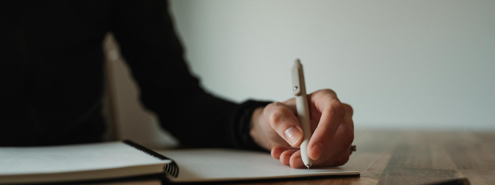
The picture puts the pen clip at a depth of 25.3 inches.
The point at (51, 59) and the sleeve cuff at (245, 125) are 13.0 inches apart.
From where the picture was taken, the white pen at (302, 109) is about 24.1 inches away.
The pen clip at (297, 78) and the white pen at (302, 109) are 1.9 inches apart.
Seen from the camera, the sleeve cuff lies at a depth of 30.8 inches.
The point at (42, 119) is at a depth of 33.5 inches.
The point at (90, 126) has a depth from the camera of 37.4 inches.
